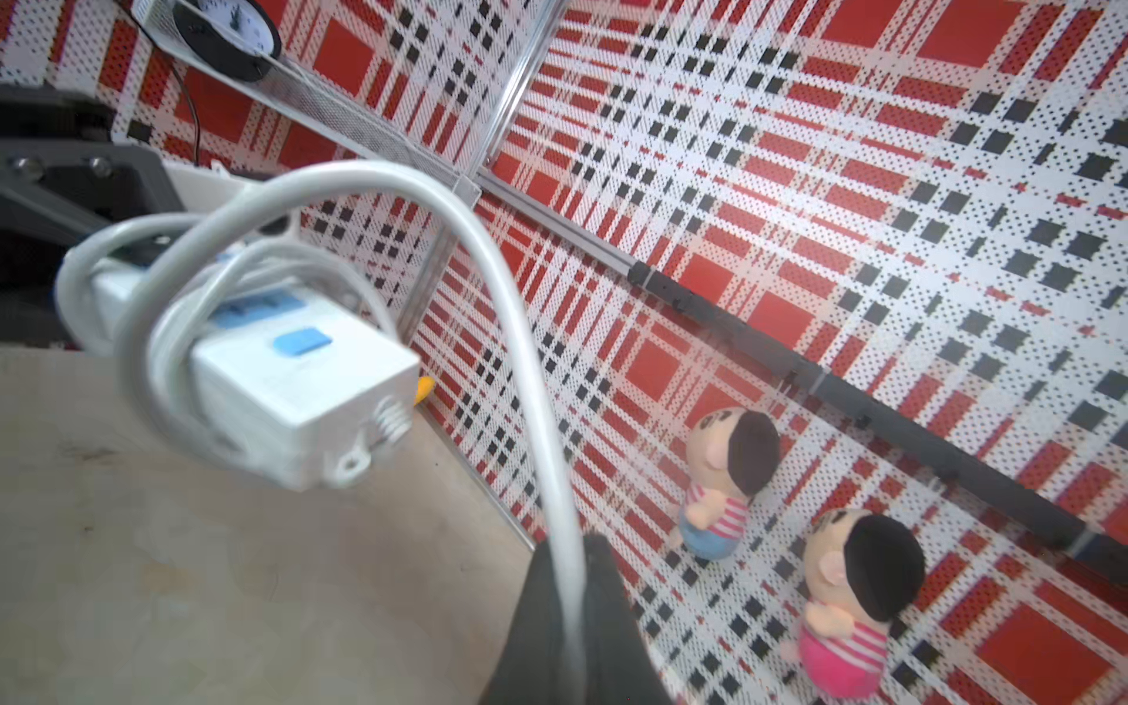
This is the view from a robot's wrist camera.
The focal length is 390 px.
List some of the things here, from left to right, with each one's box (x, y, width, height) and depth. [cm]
round analog clock: [173, 0, 108, 82], 43.5 cm
plush doll: [670, 408, 110, 152], 43.9 cm
plush doll: [781, 509, 144, 190], 38.4 cm

